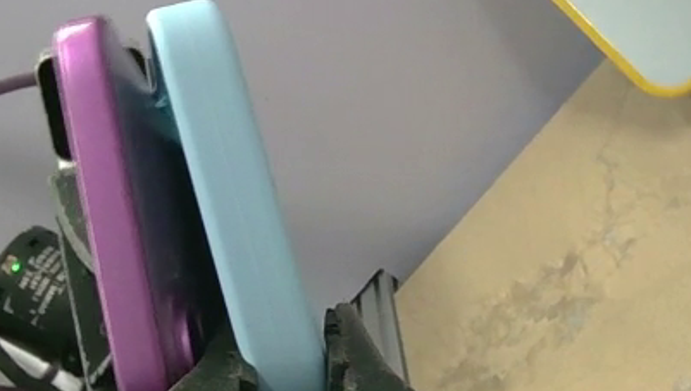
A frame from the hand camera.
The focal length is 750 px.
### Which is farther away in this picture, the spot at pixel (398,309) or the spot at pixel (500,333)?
the spot at pixel (398,309)

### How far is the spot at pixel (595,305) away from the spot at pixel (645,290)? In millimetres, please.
37 mm

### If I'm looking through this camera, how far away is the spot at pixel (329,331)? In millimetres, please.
124 mm

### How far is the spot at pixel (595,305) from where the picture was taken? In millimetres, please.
469 mm

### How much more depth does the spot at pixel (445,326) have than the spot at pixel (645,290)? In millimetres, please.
173 mm

